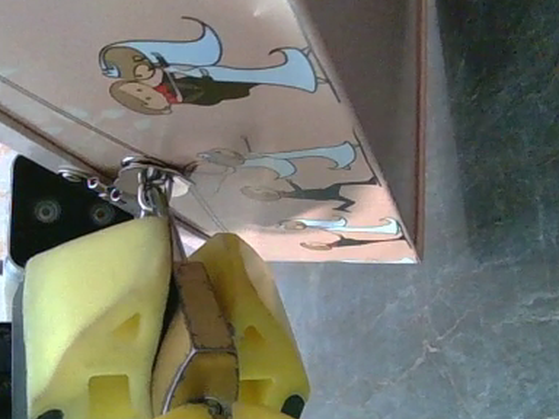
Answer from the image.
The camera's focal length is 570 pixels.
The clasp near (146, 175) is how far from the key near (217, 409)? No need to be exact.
About 0.07 metres
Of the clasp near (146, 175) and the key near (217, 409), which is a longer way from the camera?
The clasp
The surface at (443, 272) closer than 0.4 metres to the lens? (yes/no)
Yes
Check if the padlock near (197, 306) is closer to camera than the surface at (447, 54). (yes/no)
Yes
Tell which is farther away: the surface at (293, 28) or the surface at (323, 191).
The surface at (323, 191)
